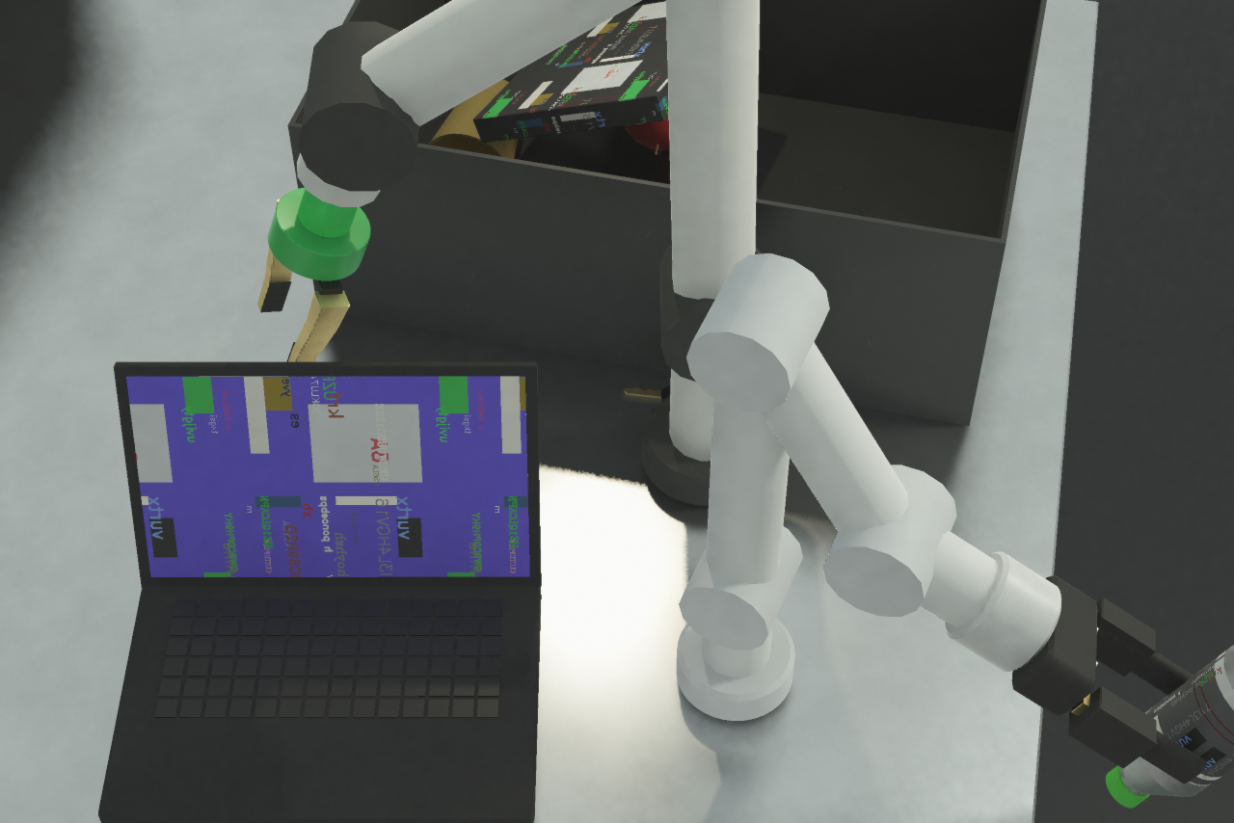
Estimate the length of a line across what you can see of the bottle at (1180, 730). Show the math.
Physical size: about 6.3 cm
Edges: (1159, 702), (1217, 778)
Apparent size = sqrt((1217 - 1159)^2 + (778 - 702)^2) = 96 px
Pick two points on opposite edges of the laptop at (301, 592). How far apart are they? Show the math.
Physical size: about 32.3 cm
Edges: (141, 592), (541, 592)
Apparent size = 541 - 141 = 400 px
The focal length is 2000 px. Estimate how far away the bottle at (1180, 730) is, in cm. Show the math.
Distance from the camera = focal length * physical size / apparent size = 2000 * 6.3 / 96 = 131.2 cm
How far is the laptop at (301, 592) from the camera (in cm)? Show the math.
Distance from the camera = focal length * physical size / apparent size = 2000 * 32.3 / 400 = 161.5 cm
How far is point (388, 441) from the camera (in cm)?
155.9
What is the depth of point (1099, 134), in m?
2.990
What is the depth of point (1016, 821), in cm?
149.0
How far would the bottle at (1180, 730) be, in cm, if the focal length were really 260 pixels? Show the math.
Distance from the camera = focal length * physical size / apparent size = 260 * 6.3 / 96 = 17.1 cm
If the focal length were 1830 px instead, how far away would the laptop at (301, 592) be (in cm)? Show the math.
Distance from the camera = focal length * physical size / apparent size = 1830 * 32.3 / 400 = 147.8 cm
